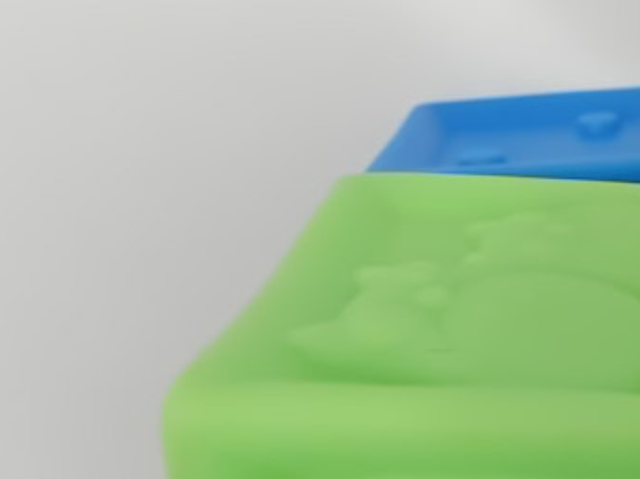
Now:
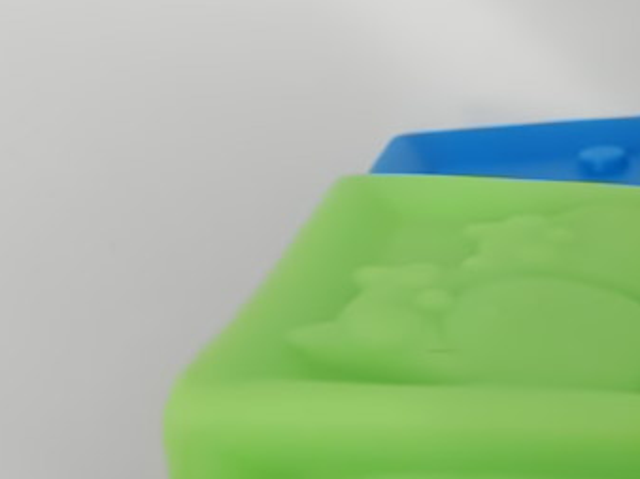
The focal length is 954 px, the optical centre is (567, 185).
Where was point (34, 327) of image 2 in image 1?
[98, 275]
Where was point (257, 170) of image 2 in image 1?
[296, 136]
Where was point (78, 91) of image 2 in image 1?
[141, 66]
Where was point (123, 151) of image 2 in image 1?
[180, 119]
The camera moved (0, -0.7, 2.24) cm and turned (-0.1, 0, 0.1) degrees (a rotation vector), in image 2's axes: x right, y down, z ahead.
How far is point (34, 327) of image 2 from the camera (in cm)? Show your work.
In image 1: (98, 275)
Lens distortion: small
Corrected for the turn = (98, 275) rotated by (0.1, 0, -0.1) degrees = (98, 274)
Disparity in x = 98 - 34 = 64 px
Pixels from centre = 98 - 567 = -469 px
Depth = (focal length * move right - pixels from centre * move ahead) / disparity = (954 * 0 - (-469) * 2.24) / 64 = (0 - (-1050.56)) / 64 = 1050.56 / 64 = 16.4 cm
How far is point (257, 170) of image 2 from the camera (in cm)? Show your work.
In image 1: (296, 136)
Lens distortion: small
Corrected for the turn = (296, 136) rotated by (0.1, 0, -0.1) degrees = (296, 135)
Disparity in x = 296 - 257 = 39 px
Pixels from centre = 296 - 567 = -271 px
Depth = (focal length * move right - pixels from centre * move ahead) / disparity = (954 * 0 - (-271) * 2.24) / 39 = (0 - (-607.04)) / 39 = 607.04 / 39 = 15.6 cm
